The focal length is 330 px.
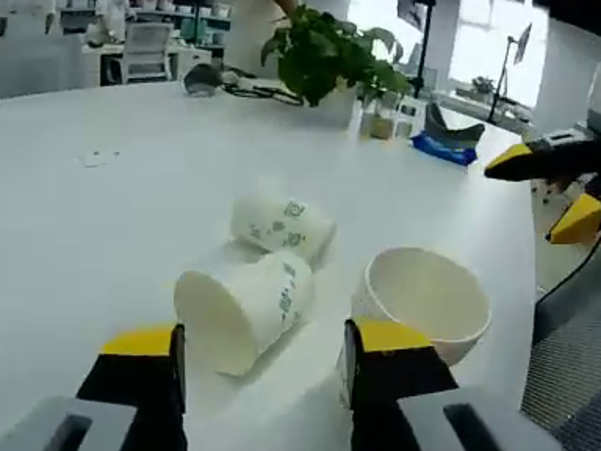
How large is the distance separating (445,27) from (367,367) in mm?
6141

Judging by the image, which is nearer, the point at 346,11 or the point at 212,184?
the point at 212,184

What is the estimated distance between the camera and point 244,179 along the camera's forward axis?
0.479m

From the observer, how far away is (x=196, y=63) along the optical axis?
9.281ft

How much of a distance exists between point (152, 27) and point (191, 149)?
2.608 meters

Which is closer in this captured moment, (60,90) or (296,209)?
(296,209)

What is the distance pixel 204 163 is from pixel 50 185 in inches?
9.50

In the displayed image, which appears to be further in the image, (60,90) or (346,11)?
(346,11)

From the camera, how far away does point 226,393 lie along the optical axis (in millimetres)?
198

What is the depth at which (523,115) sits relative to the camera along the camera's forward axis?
275.1 cm

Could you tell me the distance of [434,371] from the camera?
0.079 m

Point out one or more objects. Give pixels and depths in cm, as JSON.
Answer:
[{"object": "white table", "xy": [5, 201], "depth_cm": 29.2}, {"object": "potted plant", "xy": [329, 60], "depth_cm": 69.9}]

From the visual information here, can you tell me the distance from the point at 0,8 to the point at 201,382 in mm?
2378

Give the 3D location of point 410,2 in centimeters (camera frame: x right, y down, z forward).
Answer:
(79.9, -144.4, 177.3)

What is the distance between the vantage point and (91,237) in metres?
0.293

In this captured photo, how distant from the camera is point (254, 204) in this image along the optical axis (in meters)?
0.306

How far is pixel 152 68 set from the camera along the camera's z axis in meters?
2.502

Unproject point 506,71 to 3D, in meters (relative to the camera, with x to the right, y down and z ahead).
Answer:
(1.920, -1.267, 2.339)
